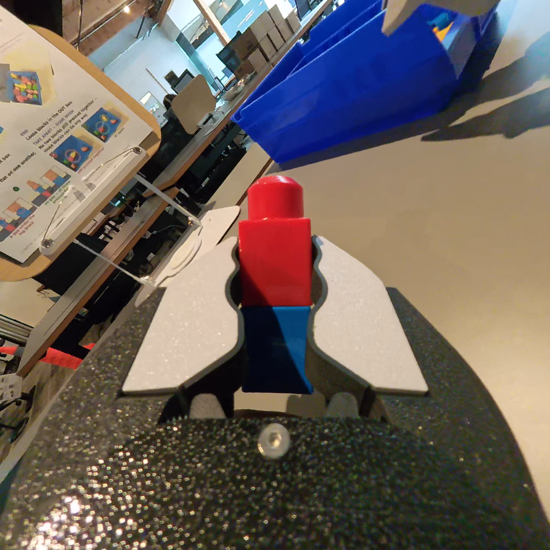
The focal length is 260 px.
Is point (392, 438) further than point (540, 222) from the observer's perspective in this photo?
No

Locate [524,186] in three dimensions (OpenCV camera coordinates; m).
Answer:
(0.151, -0.055, 0.156)

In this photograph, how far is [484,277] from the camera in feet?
0.47

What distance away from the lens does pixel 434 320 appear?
0.15 meters

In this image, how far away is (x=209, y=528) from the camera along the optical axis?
0.04 metres

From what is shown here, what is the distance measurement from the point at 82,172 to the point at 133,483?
482 mm

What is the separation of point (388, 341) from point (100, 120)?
1.706ft

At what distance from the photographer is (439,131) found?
0.761 feet

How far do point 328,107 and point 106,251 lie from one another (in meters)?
1.95

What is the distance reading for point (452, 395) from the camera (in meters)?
0.06

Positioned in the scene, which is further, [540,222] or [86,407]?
[540,222]

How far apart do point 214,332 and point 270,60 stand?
2.61m

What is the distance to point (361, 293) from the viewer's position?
0.305 feet

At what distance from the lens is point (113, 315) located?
2239 millimetres

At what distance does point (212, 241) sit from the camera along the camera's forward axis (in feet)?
1.38

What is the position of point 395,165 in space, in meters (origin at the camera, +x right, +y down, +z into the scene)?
(0.115, -0.105, 0.244)

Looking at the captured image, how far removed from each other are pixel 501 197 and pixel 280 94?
26.5 centimetres

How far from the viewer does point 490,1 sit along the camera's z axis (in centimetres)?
16.3

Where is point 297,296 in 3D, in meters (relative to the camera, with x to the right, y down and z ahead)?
(0.009, 0.009, 0.112)

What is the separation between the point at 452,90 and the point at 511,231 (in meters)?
0.17

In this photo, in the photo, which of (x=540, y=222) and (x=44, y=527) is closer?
(x=44, y=527)
